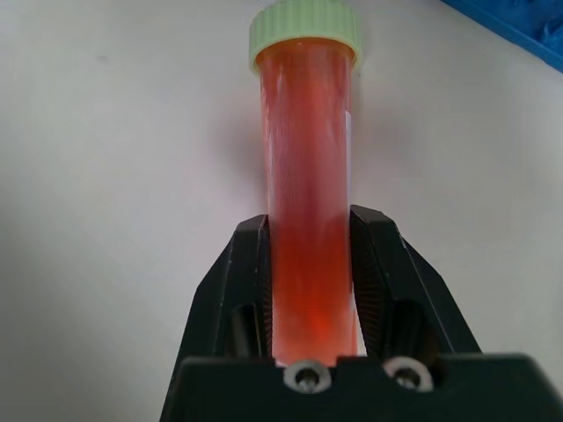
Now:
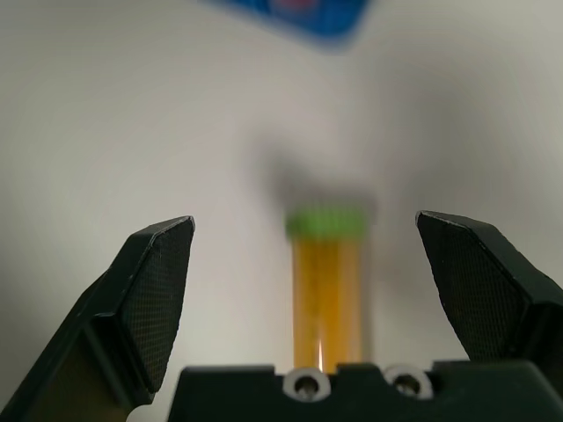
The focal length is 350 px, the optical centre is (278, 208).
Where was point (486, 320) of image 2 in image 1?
on the gripper
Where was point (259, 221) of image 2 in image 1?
hidden
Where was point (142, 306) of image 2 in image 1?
on the gripper
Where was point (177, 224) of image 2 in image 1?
on the gripper
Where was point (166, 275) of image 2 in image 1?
on the gripper
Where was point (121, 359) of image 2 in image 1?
on the gripper
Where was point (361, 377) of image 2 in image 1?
on the gripper
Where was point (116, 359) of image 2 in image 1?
on the gripper
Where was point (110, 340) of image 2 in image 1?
on the gripper
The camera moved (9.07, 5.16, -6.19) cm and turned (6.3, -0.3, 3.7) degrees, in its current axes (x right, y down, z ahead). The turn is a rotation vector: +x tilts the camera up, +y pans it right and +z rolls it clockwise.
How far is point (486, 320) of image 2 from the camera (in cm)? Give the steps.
Same point in image 1: it moves with the camera, so can't triangulate
Estimated depth: about 7.1 cm
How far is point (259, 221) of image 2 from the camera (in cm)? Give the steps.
Same point in image 1: hidden, so can't triangulate
Estimated depth: about 17.0 cm
